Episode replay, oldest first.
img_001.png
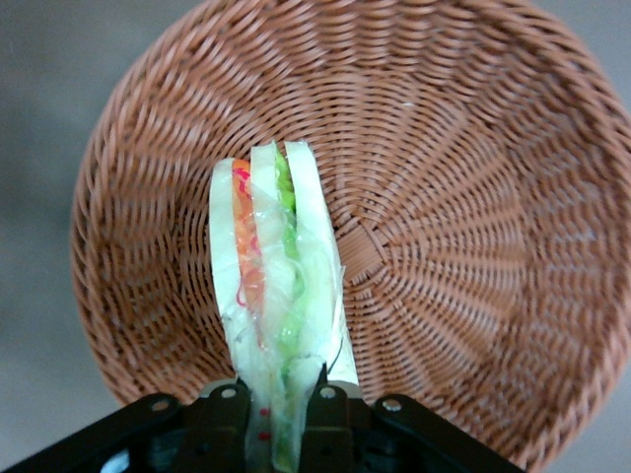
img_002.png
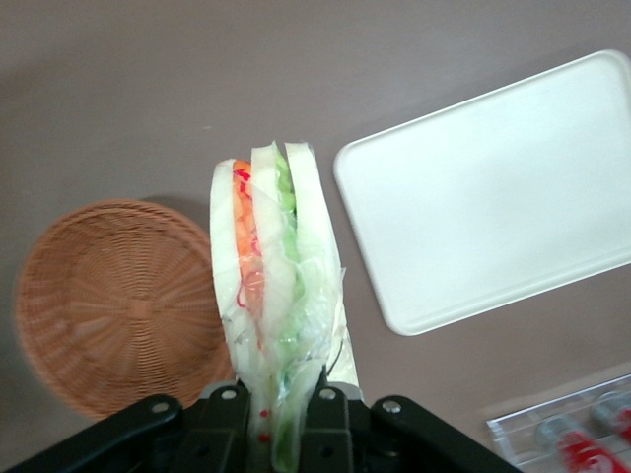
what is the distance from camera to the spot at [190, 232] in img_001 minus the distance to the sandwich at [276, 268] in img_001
~3.7 in
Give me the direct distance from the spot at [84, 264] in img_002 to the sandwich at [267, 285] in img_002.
~18.4 in
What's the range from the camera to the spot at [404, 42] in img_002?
~18.7 in
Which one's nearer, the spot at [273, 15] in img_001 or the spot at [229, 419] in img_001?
the spot at [229, 419] in img_001
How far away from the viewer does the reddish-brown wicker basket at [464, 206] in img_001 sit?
~8.7 in
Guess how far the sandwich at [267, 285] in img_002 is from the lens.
~5.5 in
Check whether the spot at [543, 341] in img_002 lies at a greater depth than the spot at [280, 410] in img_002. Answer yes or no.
yes
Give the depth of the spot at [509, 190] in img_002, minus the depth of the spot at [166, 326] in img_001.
10.4 in
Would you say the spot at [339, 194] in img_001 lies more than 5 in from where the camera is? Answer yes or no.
yes
